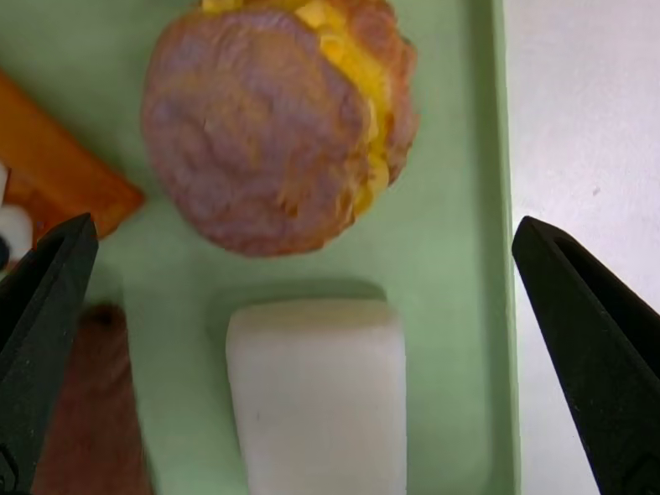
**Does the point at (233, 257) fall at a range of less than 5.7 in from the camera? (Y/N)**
N

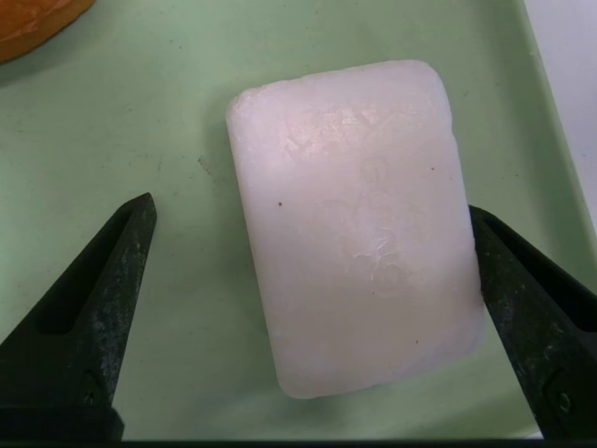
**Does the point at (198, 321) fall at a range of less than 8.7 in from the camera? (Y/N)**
Y

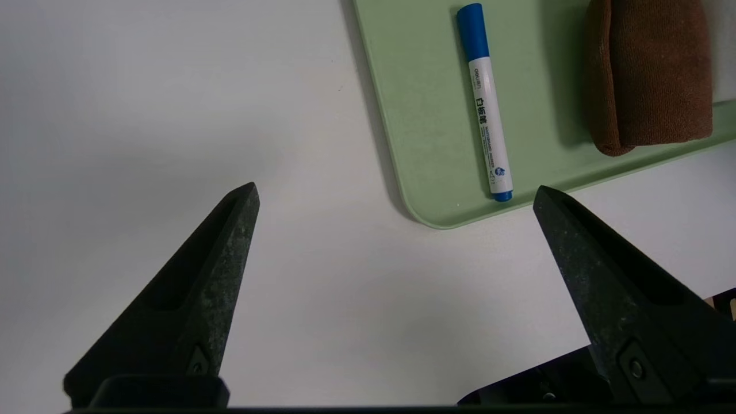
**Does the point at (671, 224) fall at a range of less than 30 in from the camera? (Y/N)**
Y

